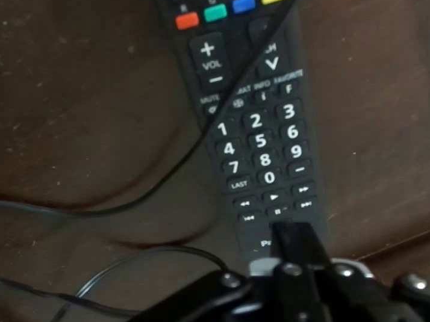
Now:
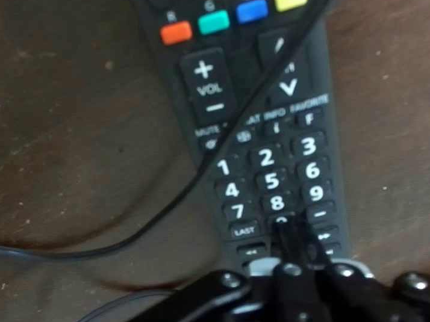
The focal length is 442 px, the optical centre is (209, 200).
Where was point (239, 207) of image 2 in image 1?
[235, 163]
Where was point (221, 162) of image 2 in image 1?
[220, 125]
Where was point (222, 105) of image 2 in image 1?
[221, 77]
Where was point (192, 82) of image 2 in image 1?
[198, 59]
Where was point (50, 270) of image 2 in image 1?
[74, 228]
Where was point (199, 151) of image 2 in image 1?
[203, 115]
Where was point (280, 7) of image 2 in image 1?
[264, 1]
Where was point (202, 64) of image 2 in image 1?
[206, 45]
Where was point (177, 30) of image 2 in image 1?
[188, 18]
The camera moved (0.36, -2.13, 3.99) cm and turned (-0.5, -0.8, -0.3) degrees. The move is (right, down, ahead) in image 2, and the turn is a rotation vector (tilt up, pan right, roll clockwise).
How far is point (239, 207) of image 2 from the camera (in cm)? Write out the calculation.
In image 1: (235, 163)
Lens distortion: small
With the camera's turn undone = (235, 163) rotated by (0.5, 0.8, 0.3) degrees = (241, 159)
Parallax in y = 159 - 207 = -48 px
Pixels from centre = 159 - 200 = -41 px
Depth = (focal length × move down - pixels from centre × move ahead) / parallax = (442 × (-2.13) - (-41) × 3.99) / (-48) = (-941.46 - (-163.59)) / (-48) = -777.87 / (-48) = 16.2 cm
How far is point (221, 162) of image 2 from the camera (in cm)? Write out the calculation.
In image 1: (220, 125)
Lens distortion: small
With the camera's turn undone = (220, 125) rotated by (0.5, 0.8, 0.3) degrees = (227, 121)
Parallax in y = 121 - 162 = -41 px
Pixels from centre = 121 - 200 = -79 px
Depth = (focal length × move down - pixels from centre × move ahead) / parallax = (442 × (-2.13) - (-79) × 3.99) / (-41) = (-941.46 - (-315.21)) / (-41) = -626.25 / (-41) = 15.3 cm
